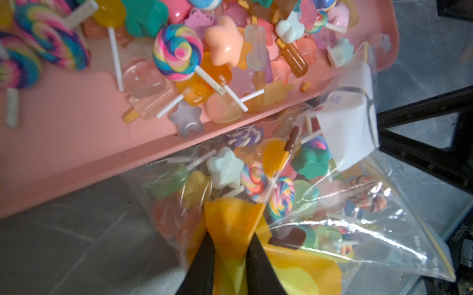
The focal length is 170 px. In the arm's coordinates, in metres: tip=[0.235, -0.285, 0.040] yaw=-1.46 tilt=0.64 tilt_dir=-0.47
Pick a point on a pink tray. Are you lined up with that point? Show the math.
Pink tray: pixel (73, 144)
Spot straight below the gripper: (231, 238)
Error right in the picture: about -0.081 m
Error up in the picture: about 0.050 m
Picture right, in the arm's axes = (cos(yaw), sin(yaw)) = (cos(-1.46), sin(-1.46)) = (0.111, -0.994)
Picture up, in the arm's axes = (-sin(yaw), cos(yaw)) = (0.994, 0.111)
Move = error right * picture right + error up * picture up = -0.081 * (0.111, -0.994) + 0.050 * (0.994, 0.111) = (0.041, 0.086) m
New position = tip + move = (0.235, -0.285) + (0.041, 0.086) = (0.276, -0.199) m
Length of the move = sqrt(0.041^2 + 0.086^2) = 0.095 m
Lined up (within 0.02 m)? 0.095 >= 0.02, so no
